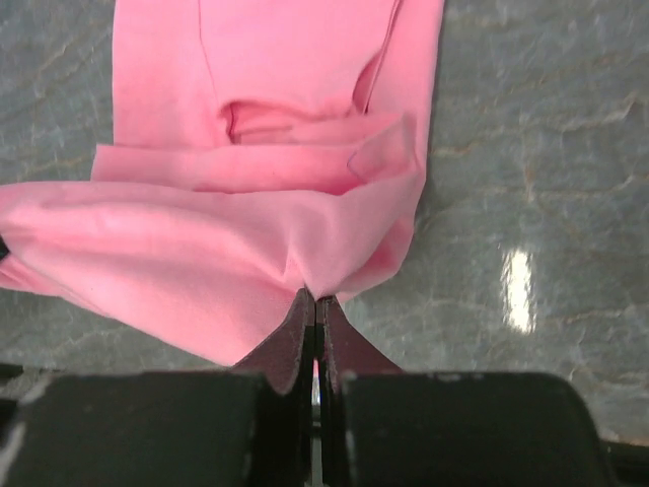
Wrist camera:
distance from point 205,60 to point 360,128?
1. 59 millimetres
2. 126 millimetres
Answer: 2.
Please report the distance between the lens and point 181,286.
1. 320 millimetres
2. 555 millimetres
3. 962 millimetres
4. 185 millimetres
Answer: 4.
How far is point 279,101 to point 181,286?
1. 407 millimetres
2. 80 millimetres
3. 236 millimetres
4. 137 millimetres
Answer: 4.
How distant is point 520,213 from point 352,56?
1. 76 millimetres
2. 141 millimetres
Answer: 2.
